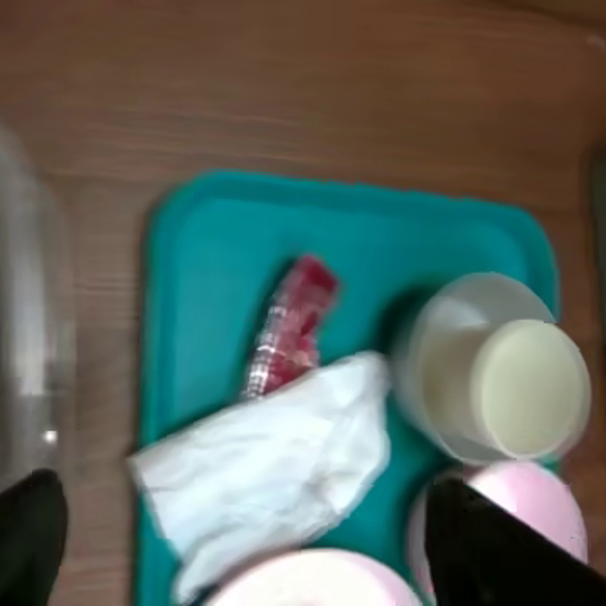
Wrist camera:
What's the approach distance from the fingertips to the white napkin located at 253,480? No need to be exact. Roughly 0.17m
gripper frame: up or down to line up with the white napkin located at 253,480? Down
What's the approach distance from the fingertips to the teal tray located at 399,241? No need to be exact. Roughly 0.29m
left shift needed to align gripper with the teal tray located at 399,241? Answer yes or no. No
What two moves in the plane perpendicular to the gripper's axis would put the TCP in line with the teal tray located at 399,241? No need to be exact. Right by 0.10m, down by 0.05m
